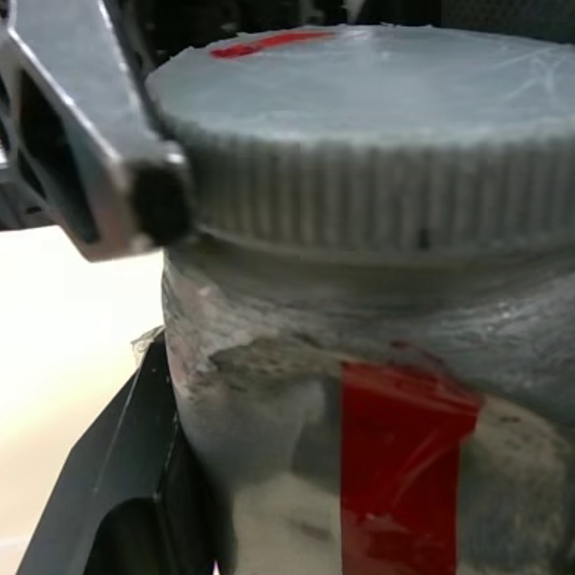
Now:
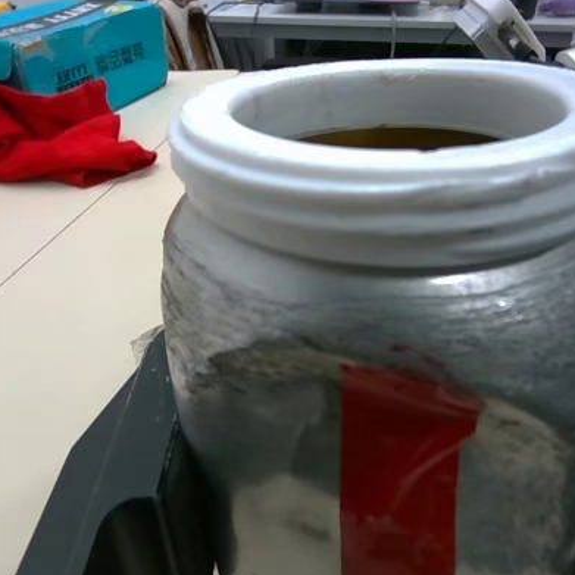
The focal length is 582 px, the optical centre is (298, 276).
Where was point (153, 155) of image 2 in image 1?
out of view
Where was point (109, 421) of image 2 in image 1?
on the gripper
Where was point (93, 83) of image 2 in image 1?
out of view
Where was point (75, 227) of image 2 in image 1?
out of view
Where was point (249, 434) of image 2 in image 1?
on the gripper
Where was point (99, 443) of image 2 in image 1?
on the gripper
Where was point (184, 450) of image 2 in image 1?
on the gripper
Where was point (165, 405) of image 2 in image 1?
on the gripper
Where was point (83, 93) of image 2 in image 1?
out of view
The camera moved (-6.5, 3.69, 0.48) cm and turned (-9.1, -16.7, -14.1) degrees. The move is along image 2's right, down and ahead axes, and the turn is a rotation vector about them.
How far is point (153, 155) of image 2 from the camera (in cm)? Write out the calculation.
In image 1: out of view, so can't triangulate
Depth by eye ≈ 54.5 cm
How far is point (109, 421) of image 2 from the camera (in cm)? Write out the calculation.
In image 1: it moves with the camera, so can't triangulate
Depth by eye ≈ 6.7 cm
